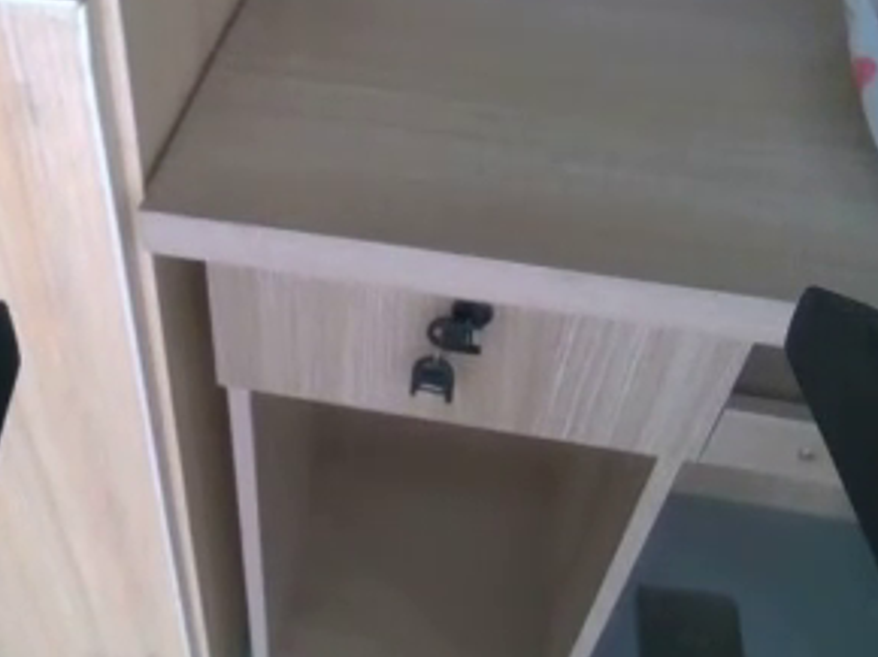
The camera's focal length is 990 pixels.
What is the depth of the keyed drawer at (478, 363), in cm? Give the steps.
Real size ≈ 28.0 cm
Endpoints: (214, 323), (722, 401)
Apparent size = √((722 - 214)² + (401 - 323)²) = 514 px
Depth = focal length · real size / apparent size = 990 · 28.0 / 514 = 53.9 cm
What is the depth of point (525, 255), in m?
0.475
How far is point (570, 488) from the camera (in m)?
0.910
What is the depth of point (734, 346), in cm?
49.8
